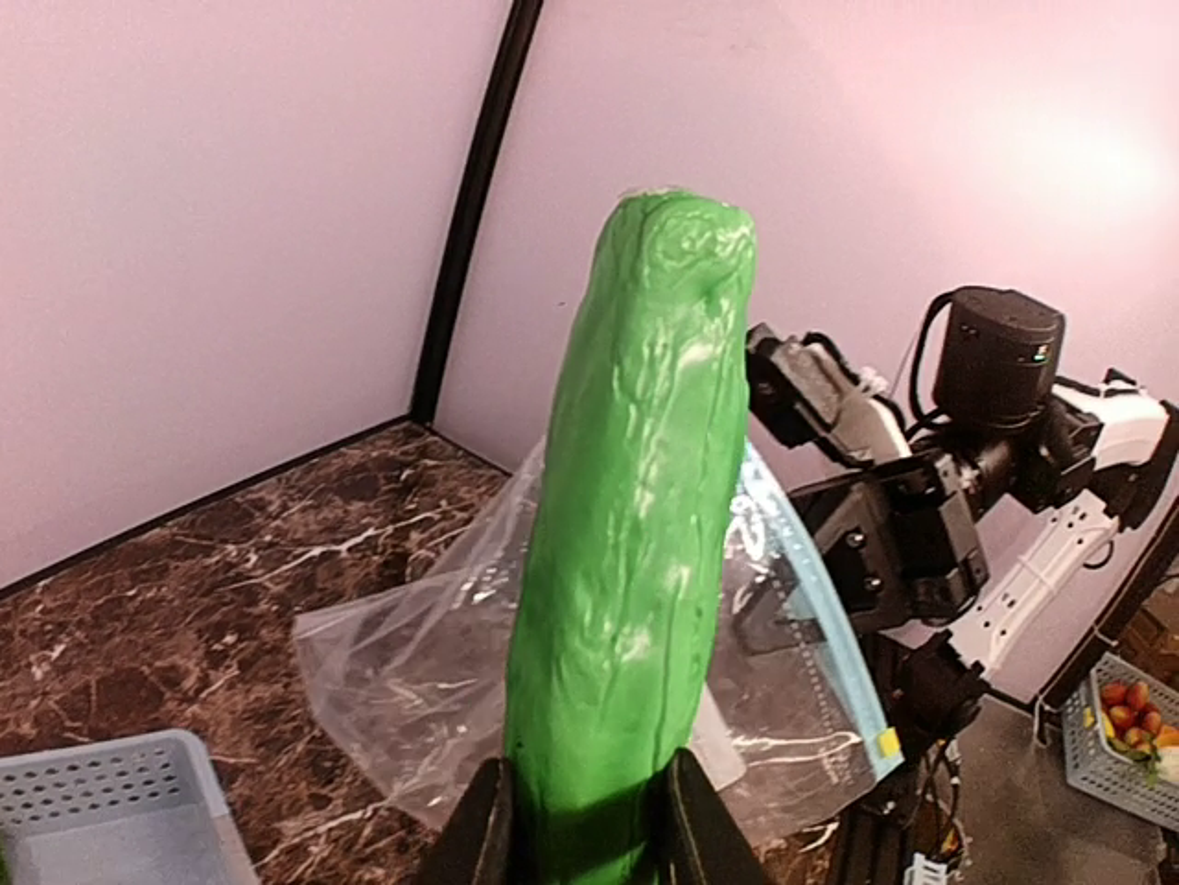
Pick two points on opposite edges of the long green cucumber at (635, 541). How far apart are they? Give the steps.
True size ≈ 2.7 cm
Edge pixels: (535, 525), (721, 556)
Apparent size = √((721 - 535)² + (556 - 525)²) = 189 px
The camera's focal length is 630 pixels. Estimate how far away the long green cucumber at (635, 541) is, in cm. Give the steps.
Distance = focal length · true size / apparent size = 630 · 2.7 / 189 = 9.0 cm
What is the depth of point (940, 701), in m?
0.473
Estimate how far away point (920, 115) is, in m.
0.561
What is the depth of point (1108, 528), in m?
0.416
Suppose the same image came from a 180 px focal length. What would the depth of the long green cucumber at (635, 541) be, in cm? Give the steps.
Distance = focal length · true size / apparent size = 180 · 2.7 / 189 = 2.6 cm
